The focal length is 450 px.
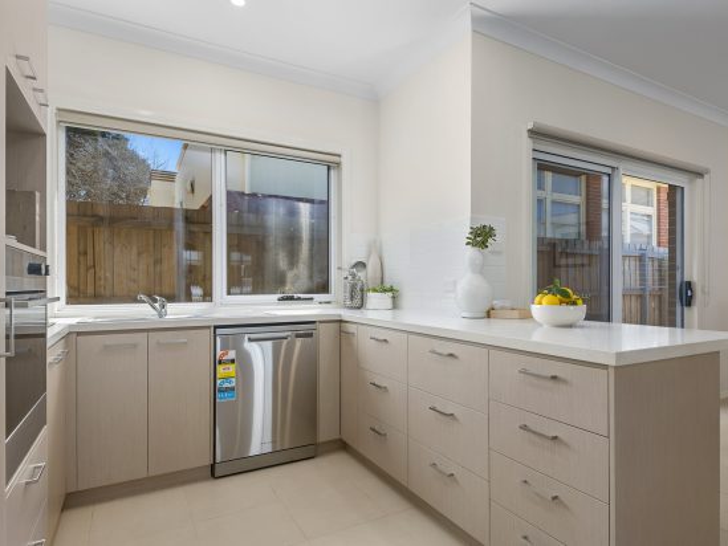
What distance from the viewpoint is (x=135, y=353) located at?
241 centimetres

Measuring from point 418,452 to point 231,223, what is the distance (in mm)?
2050

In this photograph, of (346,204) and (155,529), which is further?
(346,204)

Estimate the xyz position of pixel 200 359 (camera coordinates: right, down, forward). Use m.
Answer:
(-0.88, 0.48, 2.55)

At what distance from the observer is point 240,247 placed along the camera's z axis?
130 inches

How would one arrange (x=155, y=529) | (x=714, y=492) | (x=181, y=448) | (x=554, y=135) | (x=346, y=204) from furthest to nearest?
(x=346, y=204), (x=554, y=135), (x=181, y=448), (x=155, y=529), (x=714, y=492)

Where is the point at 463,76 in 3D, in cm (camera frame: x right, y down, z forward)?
(61, -119, 268)

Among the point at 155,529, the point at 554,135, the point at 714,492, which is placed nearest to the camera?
the point at 714,492

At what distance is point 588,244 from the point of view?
3.32 meters

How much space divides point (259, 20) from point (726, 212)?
4.37 m

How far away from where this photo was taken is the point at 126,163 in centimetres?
299

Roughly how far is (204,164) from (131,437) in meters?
1.79

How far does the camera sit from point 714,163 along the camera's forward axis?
394cm

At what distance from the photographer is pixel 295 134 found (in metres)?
3.36

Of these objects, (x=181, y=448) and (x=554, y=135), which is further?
(x=554, y=135)

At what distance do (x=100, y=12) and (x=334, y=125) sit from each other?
1.55m

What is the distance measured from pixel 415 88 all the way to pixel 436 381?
212 cm

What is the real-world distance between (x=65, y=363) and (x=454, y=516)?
6.30 feet

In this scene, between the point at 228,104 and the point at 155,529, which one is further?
the point at 228,104

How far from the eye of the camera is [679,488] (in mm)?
1421

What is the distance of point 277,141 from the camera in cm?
328

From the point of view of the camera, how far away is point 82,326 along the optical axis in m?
2.30

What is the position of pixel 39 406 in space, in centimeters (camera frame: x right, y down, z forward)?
(-110, 45, 162)
